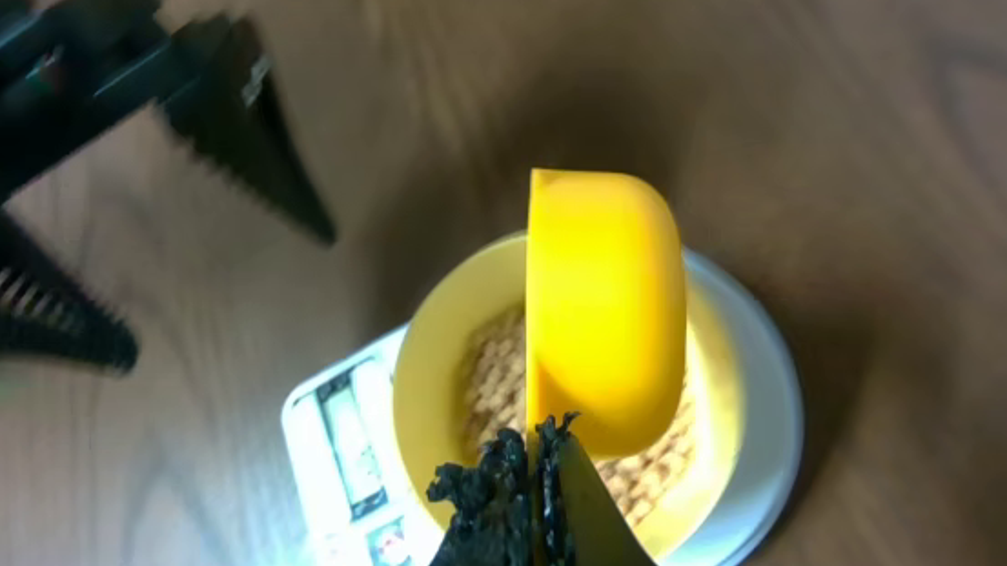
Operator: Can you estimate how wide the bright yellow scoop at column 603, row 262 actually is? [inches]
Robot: About 1.3 in
